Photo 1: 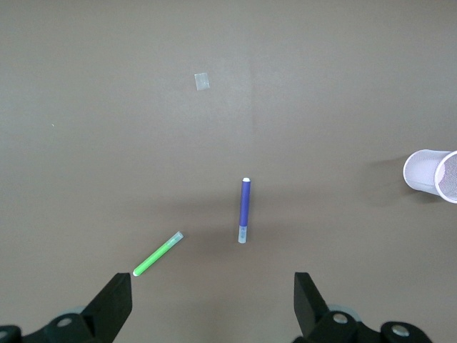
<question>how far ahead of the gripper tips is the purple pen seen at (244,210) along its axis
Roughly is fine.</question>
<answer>38 cm</answer>
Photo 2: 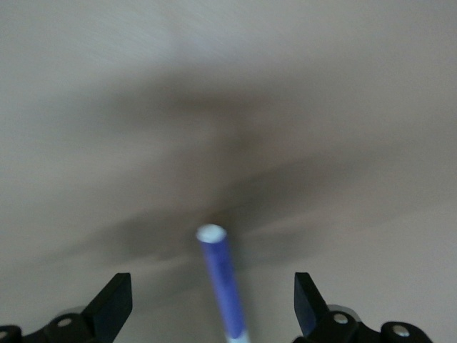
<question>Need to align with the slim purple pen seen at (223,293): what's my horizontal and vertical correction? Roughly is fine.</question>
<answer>right by 1 cm and down by 2 cm</answer>
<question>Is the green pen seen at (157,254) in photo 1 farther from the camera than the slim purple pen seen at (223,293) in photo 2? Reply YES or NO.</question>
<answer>YES</answer>
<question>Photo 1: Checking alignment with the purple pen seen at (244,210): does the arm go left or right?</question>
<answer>right</answer>
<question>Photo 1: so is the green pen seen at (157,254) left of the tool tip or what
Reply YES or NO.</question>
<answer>YES</answer>
